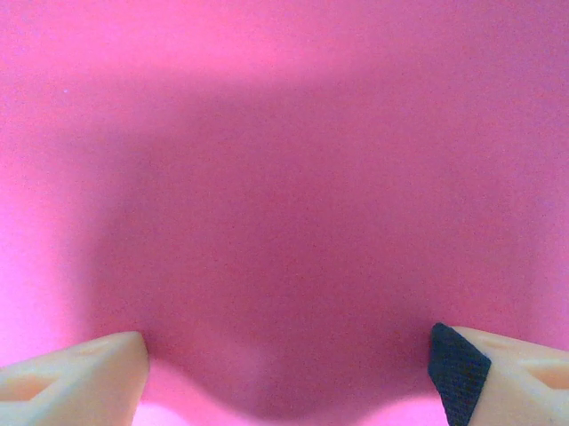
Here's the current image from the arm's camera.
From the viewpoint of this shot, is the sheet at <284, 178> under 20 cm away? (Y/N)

Y.

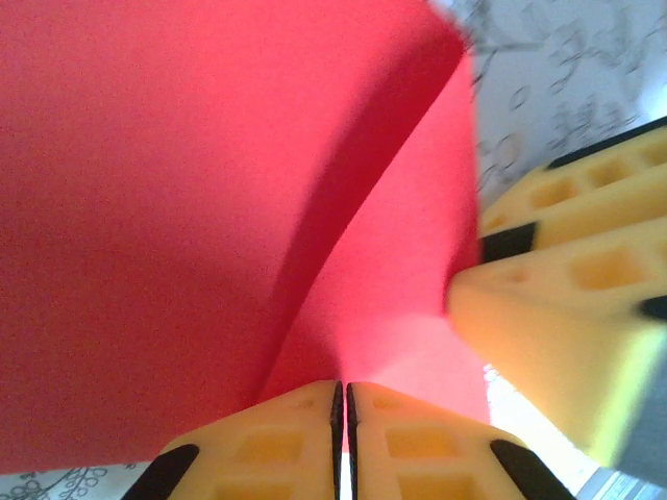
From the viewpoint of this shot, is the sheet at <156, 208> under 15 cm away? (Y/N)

Y.

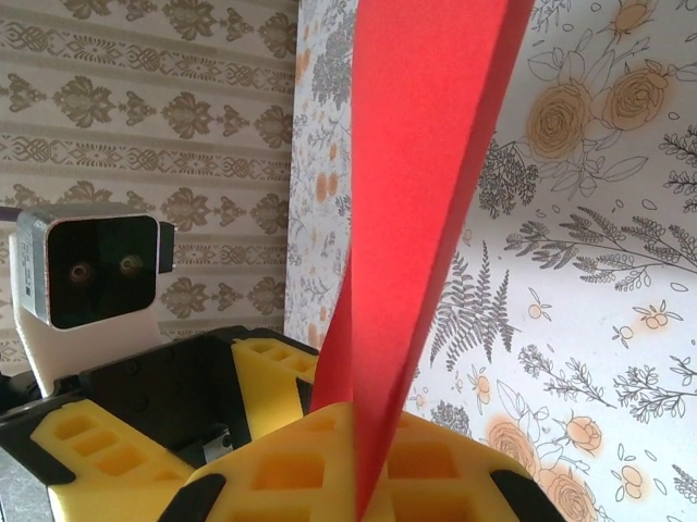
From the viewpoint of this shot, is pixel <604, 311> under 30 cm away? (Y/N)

Y.

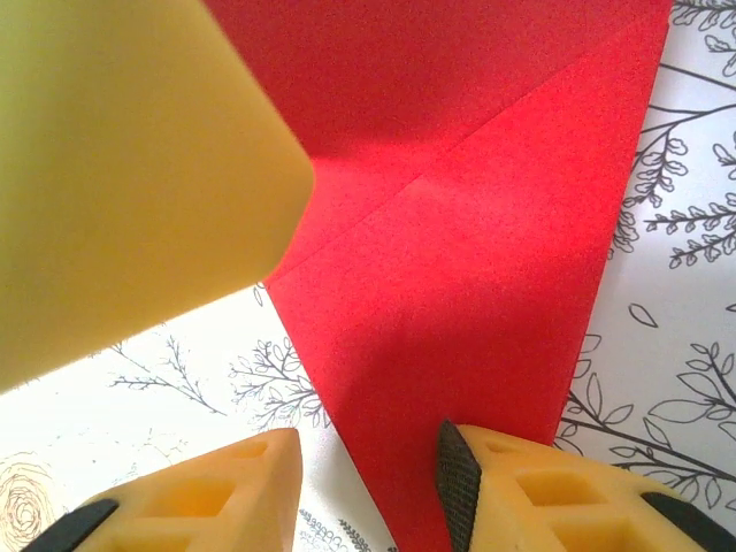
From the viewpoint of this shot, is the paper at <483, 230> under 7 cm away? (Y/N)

N.

